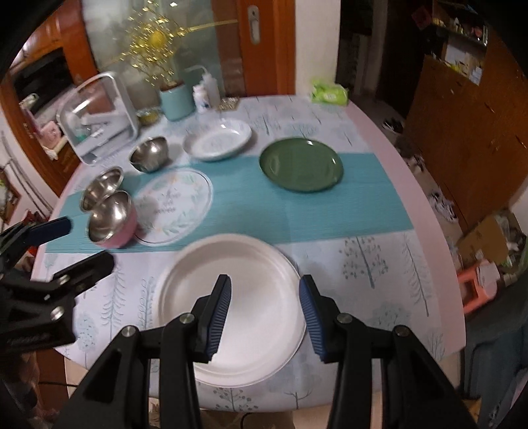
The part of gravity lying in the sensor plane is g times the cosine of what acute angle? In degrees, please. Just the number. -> 54
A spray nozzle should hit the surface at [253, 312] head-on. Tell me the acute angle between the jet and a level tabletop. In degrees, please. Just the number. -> 88
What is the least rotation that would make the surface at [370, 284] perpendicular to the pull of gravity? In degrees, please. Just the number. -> 0
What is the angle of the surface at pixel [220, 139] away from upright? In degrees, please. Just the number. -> 88
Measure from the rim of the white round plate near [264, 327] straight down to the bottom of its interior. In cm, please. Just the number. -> 1.9
